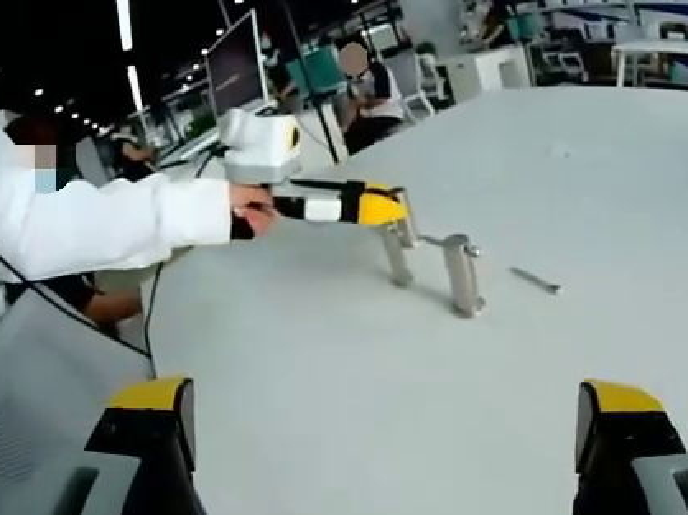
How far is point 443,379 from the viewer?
0.218 m

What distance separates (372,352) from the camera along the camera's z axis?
0.263m

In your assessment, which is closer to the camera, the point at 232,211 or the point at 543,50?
the point at 232,211

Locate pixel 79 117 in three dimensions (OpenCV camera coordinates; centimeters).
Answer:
(-386.1, -188.6, 364.5)

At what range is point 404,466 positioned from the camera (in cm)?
17.4

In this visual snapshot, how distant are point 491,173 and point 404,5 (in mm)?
5617

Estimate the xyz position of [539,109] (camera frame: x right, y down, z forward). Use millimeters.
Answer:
(458, -345, 676)

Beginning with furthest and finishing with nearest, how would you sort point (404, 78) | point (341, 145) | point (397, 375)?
point (404, 78) → point (341, 145) → point (397, 375)

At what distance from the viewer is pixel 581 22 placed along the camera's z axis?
10.575ft

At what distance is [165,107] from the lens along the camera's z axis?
165.42 inches

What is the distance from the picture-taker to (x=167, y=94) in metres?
4.160

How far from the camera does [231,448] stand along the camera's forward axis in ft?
0.726

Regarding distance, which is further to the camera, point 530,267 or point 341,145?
point 341,145

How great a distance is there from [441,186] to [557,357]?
1.098ft

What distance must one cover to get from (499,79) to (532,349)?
12.319 feet

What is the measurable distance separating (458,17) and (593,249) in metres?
5.634

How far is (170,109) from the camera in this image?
166.52 inches

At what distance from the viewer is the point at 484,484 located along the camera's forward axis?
0.146 m

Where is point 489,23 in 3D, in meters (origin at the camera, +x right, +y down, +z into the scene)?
(1.750, -2.843, 3.289)

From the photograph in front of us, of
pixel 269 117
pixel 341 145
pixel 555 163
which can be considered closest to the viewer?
pixel 269 117

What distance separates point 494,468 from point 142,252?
0.352m

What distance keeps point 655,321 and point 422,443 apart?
0.183 m

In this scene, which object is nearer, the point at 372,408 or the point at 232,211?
the point at 372,408
